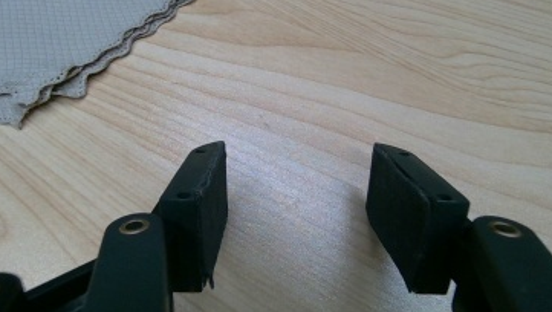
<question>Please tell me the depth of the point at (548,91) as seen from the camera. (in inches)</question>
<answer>Roughly 5 inches.</answer>
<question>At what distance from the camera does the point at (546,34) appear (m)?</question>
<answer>It's 0.15 metres away.</answer>
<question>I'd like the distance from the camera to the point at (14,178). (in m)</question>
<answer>The point at (14,178) sits about 0.11 metres away.</answer>
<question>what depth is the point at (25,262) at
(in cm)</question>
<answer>10 centimetres, roughly.</answer>
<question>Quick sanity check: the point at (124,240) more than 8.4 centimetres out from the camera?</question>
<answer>No.</answer>
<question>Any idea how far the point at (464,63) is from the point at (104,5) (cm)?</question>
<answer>roughly 17 centimetres</answer>
